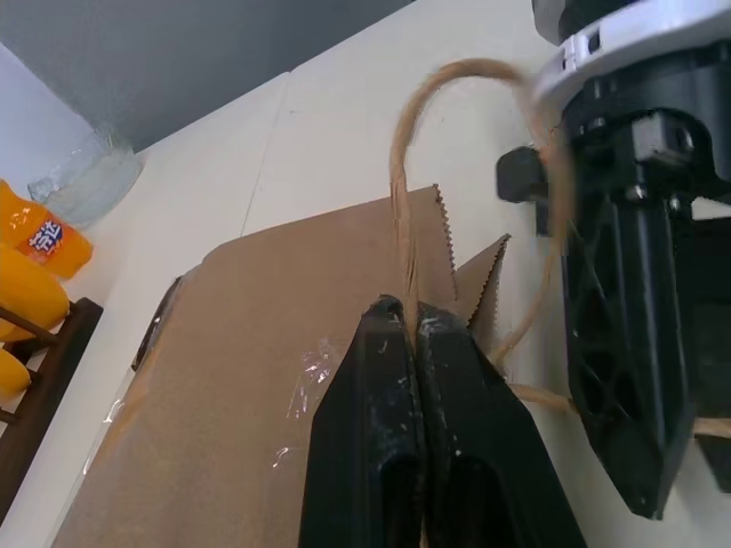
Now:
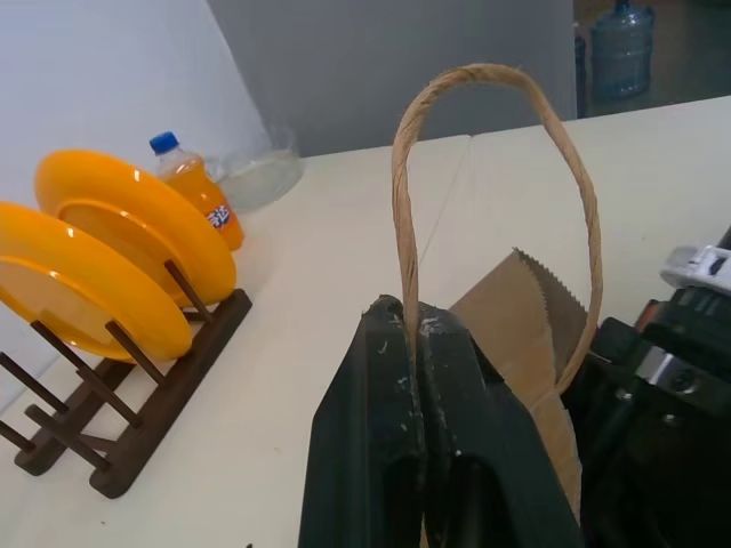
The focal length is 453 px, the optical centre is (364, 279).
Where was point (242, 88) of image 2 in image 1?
[52, 96]
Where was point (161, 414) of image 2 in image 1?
[16, 453]
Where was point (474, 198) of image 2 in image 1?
[294, 129]
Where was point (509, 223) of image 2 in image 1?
[325, 141]
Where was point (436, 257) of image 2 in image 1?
[263, 199]
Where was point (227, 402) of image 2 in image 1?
[85, 414]
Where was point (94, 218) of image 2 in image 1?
out of view
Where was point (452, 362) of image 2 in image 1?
on the gripper
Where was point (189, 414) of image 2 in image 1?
[50, 442]
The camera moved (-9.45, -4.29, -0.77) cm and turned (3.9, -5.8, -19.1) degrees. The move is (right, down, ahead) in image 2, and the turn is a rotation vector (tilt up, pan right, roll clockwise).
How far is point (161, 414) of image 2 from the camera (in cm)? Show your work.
Match in image 1: (16, 453)
Lens distortion: small
Corrected for the turn = (16, 453) rotated by (-3.9, 5.8, 19.1) degrees = (38, 363)
Shift in x = 38 - 161 = -123 px
Pixels from centre = 38 - 364 = -326 px
Depth = (focal length * move right - pixels from centre * move ahead) / shift = (453 * (-9.45) - (-326) * (-0.77)) / (-123) = (-4280.85 - 251.02) / (-123) = -4531.87 / (-123) = 36.8 cm
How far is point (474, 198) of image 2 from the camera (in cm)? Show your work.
Match in image 1: (294, 129)
Lens distortion: small
Corrected for the turn = (294, 129) rotated by (-3.9, 5.8, 19.1) degrees = (387, 156)
Shift in x = 387 - 474 = -87 px
Pixels from centre = 387 - 364 = 23 px
Depth = (focal length * move right - pixels from centre * move ahead) / shift = (453 * (-9.45) - 23 * (-0.77)) / (-87) = (-4280.85 - (-17.71)) / (-87) = -4263.14 / (-87) = 49.0 cm
